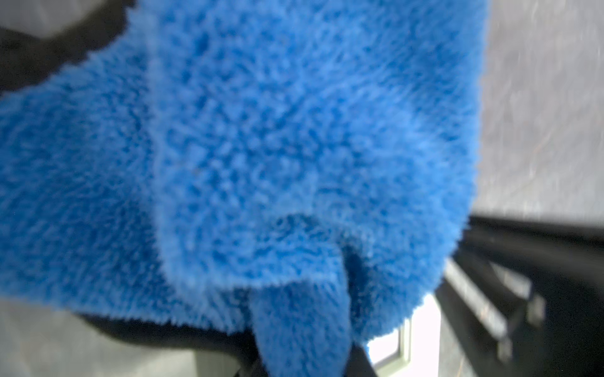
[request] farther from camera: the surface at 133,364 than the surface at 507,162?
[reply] No.
